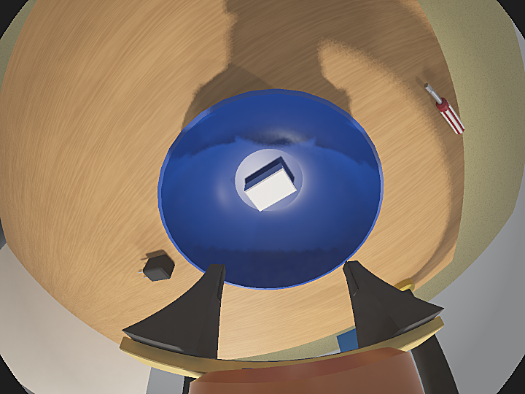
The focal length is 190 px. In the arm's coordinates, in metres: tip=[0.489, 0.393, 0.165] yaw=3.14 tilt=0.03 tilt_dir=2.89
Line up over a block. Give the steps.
Block: at (270, 187)
Spot straight below the gripper: (272, 187)
Error right in the image ≈ -0.002 m
Error up in the image ≈ 0.000 m
Image right, in the arm's axes = (cos(yaw), sin(yaw)) = (cos(3.14), sin(3.14)) = (-1.000, 0.002)
Image up, in the arm's axes = (-sin(yaw), cos(yaw)) = (-0.002, -1.000)
Move = error right * image right + error up * image up = -0.002 * (-1.000, 0.002) + 0.000 * (-0.002, -1.000) = (0.002, 0.000) m
Goal = tip + move = (0.489, 0.393) + (0.002, 0.000) = (0.491, 0.393) m
Distance to move = sqrt(0.002^2 + 0.000^2) = 0.002 m
Lined up before the move (within 0.02 m)? 0.002 < 0.02, so yes
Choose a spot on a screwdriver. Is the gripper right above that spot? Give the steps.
Screwdriver: at (446, 111)
Spot straight below the gripper: (272, 187)
Error right in the image ≈ 0.215 m
Error up in the image ≈ 0.106 m
Image right, in the arm's axes = (cos(yaw), sin(yaw)) = (cos(3.14), sin(3.14)) = (-1.000, 0.002)
Image up, in the arm's axes = (-sin(yaw), cos(yaw)) = (-0.002, -1.000)
Move = error right * image right + error up * image up = 0.215 * (-1.000, 0.002) + 0.106 * (-0.002, -1.000) = (-0.215, -0.106) m
Goal = tip + move = (0.489, 0.393) + (-0.215, -0.106) = (0.274, 0.287) m
Distance to move = sqrt((-0.215)^2 + (-0.106)^2) = 0.240 m
Lined up (within 0.02 m)? 0.240 >= 0.02, so no
